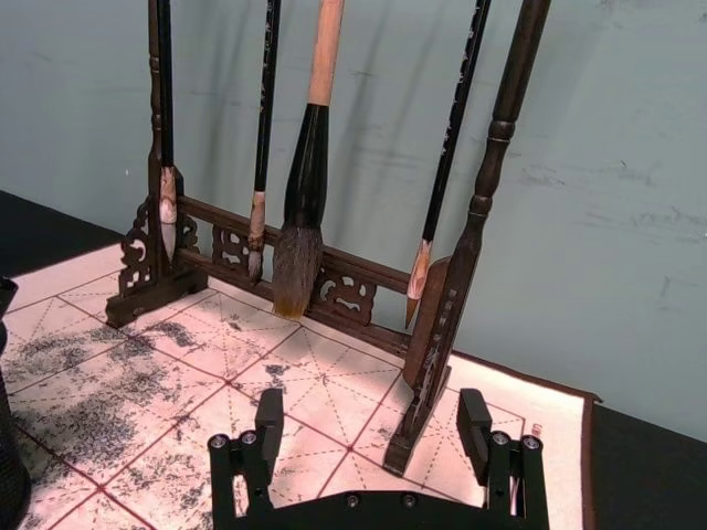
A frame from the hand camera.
**Depth reading at the spot at column 376, row 404?**
Somewhere near 31.8 cm.

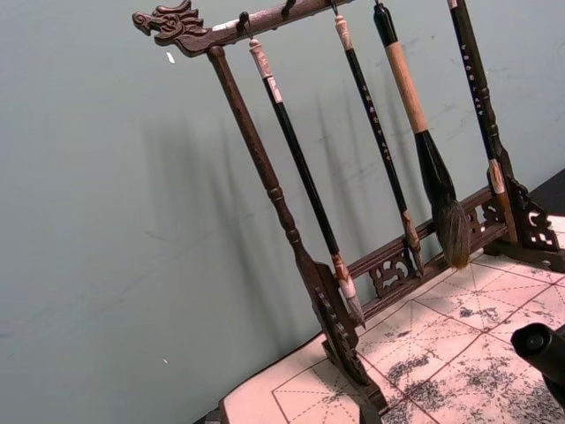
**Depth reading at the spot at column 433, row 57?**
Somewhere near 42.6 cm.

